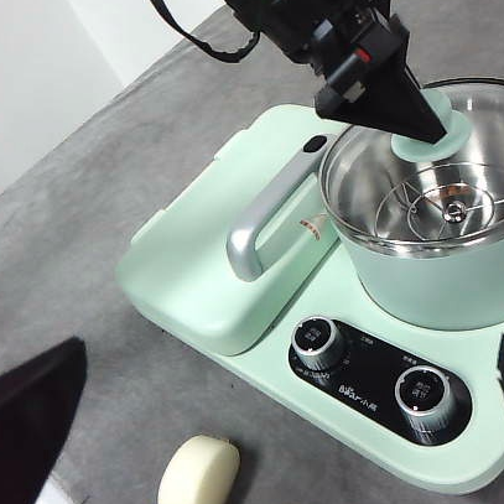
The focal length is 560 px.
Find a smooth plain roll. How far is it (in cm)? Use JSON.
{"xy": [197, 477], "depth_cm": 38.2}
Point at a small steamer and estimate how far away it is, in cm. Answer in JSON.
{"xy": [442, 265], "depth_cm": 32.5}
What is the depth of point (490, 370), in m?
0.344
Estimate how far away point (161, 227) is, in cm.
51.0
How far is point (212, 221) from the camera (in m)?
0.490
